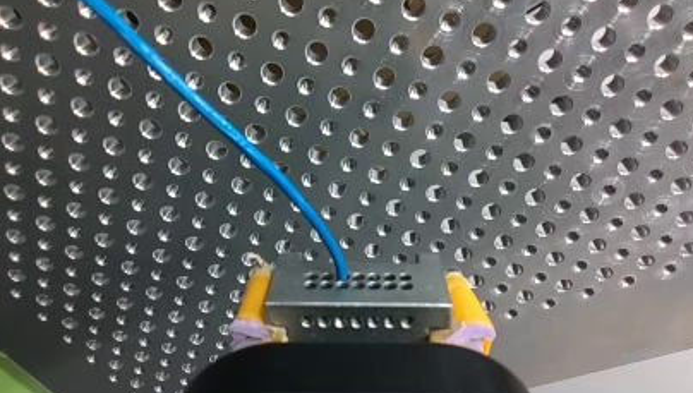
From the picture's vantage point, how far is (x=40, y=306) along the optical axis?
0.289 metres

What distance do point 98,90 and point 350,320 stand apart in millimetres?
161

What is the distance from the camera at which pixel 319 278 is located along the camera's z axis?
0.394ft

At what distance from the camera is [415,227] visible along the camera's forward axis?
9.77 inches

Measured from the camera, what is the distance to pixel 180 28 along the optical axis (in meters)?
0.200

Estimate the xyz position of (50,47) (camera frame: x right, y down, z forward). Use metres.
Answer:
(-0.116, -0.058, 0.206)

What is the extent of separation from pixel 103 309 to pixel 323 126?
0.557 ft

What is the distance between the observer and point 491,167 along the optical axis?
0.228m

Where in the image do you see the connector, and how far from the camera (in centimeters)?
(359, 309), 11.2 centimeters

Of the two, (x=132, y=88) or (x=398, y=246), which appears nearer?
(x=132, y=88)

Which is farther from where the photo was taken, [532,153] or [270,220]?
[270,220]

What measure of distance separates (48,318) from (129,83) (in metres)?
0.163

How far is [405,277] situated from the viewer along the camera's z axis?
12.2 cm

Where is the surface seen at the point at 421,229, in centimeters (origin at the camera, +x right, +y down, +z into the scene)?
(3.6, 1.6, 24.9)

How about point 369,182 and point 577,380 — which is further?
point 577,380

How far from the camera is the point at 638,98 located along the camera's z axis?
0.691 feet

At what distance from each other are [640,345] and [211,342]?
9.67 inches

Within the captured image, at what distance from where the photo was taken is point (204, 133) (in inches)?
8.82
